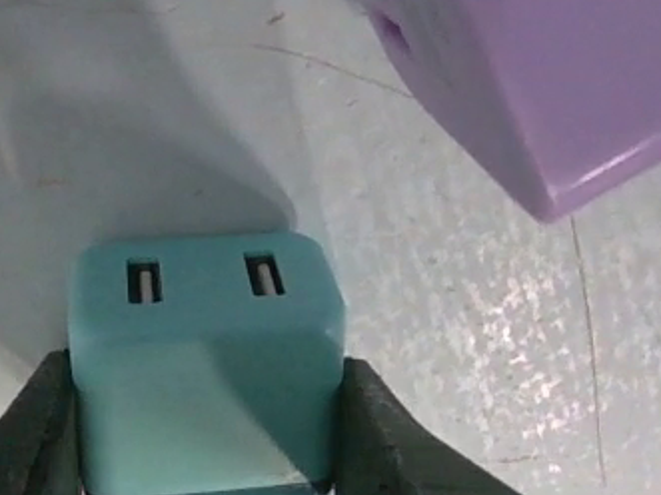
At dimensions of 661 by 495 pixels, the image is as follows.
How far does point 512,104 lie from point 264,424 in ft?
0.22

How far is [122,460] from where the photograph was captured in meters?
0.12

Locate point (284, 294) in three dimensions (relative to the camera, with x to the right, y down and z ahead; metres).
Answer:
(-0.007, 0.007, 0.126)

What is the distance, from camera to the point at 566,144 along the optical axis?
0.266 ft

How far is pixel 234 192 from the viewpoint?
136 millimetres

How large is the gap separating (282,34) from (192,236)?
1.40 inches

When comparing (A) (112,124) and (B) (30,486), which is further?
(A) (112,124)

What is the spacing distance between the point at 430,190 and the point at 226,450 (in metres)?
0.05

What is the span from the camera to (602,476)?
0.20 meters

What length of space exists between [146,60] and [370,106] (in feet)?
0.11

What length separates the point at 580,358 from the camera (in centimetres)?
17.6

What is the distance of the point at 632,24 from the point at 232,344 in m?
0.07

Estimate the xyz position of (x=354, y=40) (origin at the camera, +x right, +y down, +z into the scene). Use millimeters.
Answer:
(3, -30, 127)

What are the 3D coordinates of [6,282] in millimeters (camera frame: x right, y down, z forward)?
(-53, 6, 135)

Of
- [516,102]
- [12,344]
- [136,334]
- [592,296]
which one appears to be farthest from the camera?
[592,296]

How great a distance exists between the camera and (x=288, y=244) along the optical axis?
0.14 metres

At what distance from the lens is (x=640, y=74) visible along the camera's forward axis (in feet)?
0.26

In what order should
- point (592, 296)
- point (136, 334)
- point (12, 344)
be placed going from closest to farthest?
point (136, 334) → point (12, 344) → point (592, 296)

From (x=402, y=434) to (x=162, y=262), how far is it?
0.150 feet

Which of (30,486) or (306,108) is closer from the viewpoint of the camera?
(30,486)

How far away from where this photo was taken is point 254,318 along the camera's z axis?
12.2 cm

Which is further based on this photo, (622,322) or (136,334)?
(622,322)

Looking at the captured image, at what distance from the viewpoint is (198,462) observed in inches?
5.03
